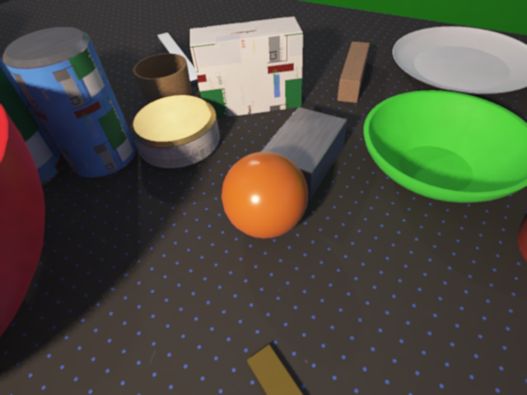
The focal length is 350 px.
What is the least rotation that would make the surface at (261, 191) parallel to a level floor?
37°
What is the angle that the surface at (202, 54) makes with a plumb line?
0°
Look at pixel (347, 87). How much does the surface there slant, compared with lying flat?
90°
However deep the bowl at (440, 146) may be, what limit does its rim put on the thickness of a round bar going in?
0.13 m
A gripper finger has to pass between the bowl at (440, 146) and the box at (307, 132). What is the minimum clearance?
0.02 m
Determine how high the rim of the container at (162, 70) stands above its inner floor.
0.04 m
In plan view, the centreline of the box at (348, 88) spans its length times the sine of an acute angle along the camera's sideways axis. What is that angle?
21°
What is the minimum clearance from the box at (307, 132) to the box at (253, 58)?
0.05 m
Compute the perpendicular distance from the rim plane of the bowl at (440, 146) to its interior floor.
0.04 m
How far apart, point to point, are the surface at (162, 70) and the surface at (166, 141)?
0.16 m
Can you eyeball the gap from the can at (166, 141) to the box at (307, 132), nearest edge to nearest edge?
0.06 m
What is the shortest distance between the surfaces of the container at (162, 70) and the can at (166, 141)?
0.02 m
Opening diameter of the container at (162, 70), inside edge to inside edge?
0.06 m
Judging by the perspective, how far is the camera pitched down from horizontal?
48°
